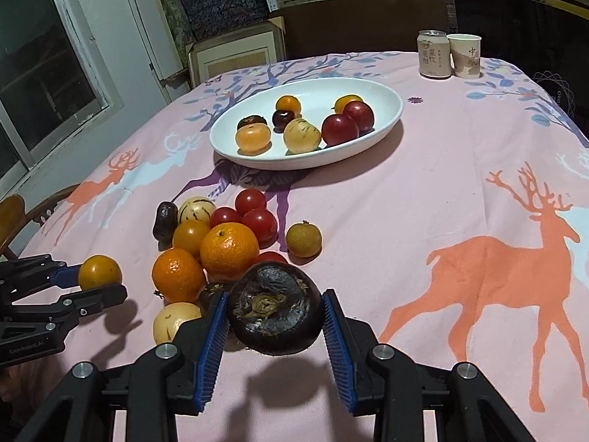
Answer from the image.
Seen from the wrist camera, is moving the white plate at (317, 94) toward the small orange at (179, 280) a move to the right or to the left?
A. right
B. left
B
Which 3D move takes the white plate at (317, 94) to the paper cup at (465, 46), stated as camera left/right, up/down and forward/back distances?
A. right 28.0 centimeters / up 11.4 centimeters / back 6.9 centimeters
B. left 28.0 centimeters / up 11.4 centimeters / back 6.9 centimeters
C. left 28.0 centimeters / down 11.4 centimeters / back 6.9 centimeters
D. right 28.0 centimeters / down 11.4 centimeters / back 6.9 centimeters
A
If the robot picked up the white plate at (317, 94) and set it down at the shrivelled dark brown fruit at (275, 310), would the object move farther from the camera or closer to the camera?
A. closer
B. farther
A
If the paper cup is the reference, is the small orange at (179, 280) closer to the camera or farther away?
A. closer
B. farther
A
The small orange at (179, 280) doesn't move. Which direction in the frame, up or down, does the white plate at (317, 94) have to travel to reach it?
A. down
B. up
A
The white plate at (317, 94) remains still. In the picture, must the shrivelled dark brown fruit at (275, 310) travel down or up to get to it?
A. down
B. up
B
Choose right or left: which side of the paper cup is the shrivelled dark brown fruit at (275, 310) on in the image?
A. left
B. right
A
